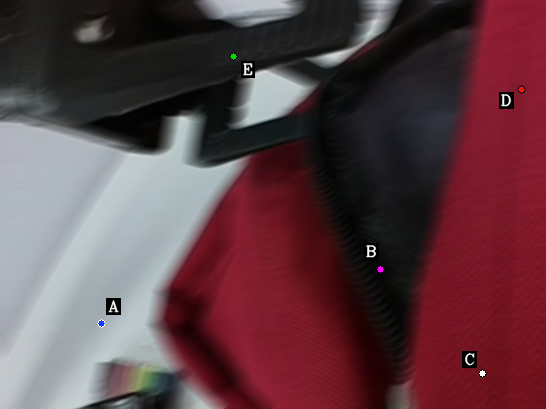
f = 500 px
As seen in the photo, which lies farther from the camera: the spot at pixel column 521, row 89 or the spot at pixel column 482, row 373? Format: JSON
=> {"estimate": "spot at pixel column 521, row 89"}
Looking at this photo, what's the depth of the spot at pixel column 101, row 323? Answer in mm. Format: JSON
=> {"estimate_mm": 517}
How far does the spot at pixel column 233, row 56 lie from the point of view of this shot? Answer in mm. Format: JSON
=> {"estimate_mm": 117}
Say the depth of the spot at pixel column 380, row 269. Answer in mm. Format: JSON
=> {"estimate_mm": 124}
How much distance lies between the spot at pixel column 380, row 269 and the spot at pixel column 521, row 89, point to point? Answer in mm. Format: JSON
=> {"estimate_mm": 67}
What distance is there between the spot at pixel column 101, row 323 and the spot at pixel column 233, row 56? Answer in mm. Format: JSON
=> {"estimate_mm": 467}
